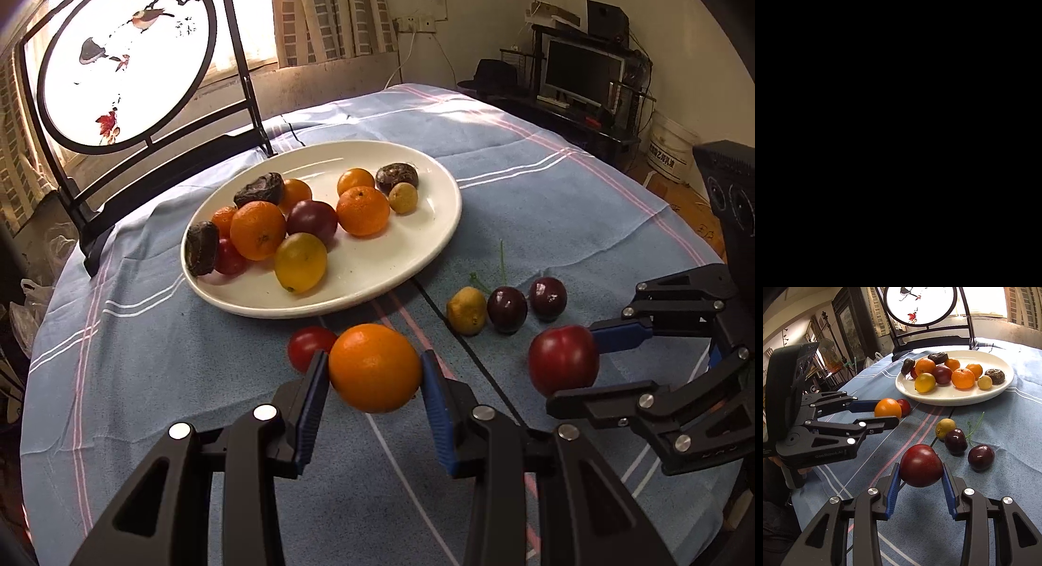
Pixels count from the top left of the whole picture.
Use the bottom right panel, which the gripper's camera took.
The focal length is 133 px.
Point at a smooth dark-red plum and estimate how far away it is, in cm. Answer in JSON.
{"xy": [921, 465], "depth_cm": 10.0}
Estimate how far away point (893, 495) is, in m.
0.081
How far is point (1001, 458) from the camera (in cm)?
12.7
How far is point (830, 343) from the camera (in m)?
1.477
